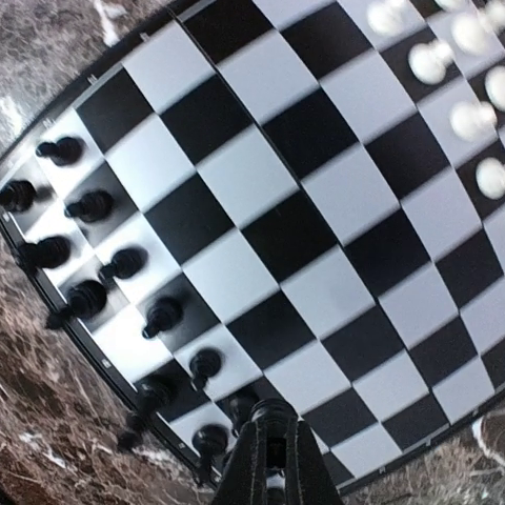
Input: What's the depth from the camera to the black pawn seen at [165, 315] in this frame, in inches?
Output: Approximately 6.1 inches.
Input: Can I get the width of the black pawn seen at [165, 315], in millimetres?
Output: Looks like 12 millimetres.
